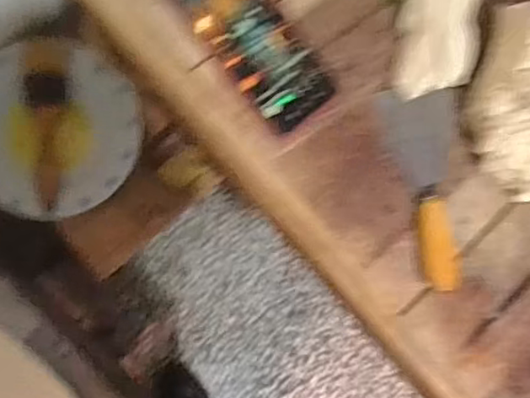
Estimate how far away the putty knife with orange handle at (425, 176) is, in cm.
55.5
